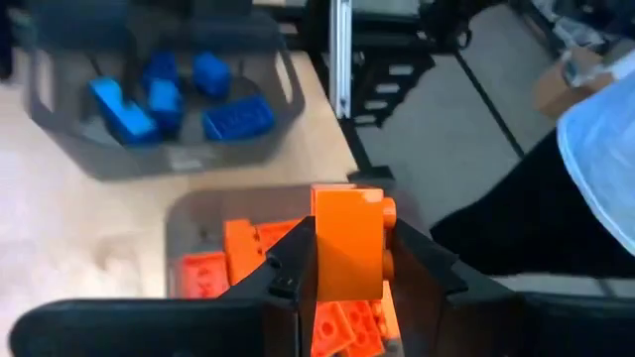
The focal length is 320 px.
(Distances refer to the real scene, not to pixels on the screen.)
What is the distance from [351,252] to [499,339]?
0.157 feet

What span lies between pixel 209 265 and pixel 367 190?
18.2 centimetres

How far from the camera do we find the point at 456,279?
6.5 centimetres

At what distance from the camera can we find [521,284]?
1.281 m

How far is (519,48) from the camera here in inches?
94.62

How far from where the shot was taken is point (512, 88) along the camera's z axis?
2.083 metres

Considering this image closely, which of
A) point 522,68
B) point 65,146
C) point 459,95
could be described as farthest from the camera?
point 522,68

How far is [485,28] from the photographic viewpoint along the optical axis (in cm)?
237.6

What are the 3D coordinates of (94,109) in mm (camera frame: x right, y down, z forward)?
(-213, -68, 300)

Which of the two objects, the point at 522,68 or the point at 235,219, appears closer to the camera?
the point at 235,219

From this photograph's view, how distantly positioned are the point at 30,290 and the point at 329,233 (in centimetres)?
25.4

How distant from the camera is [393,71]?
1.689 feet

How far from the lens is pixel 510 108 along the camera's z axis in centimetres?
195.8

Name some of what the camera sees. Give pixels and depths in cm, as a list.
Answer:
- orange tray [198, 214]: 22.9 cm

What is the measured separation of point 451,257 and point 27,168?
32.7 centimetres

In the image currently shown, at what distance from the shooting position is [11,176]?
25.2 centimetres

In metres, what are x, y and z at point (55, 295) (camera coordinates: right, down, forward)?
(-0.190, 0.081, 0.227)
